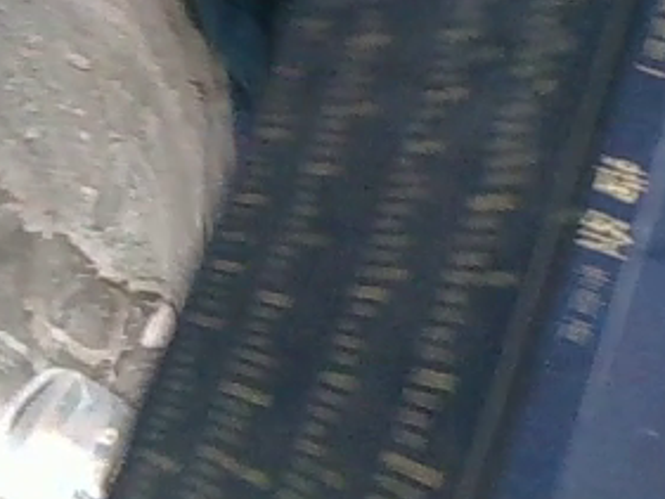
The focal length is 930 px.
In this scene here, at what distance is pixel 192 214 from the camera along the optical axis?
35.1 centimetres

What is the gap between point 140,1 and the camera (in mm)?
311

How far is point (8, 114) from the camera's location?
0.262 metres

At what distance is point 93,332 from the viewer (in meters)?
0.305

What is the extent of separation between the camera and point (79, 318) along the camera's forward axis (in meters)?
0.298

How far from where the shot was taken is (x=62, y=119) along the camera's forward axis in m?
0.283

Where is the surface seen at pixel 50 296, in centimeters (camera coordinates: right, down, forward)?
(-8.6, 1.5, 28.6)

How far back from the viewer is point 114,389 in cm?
31.8

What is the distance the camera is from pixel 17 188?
26.9 centimetres

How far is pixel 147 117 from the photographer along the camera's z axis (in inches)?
12.63
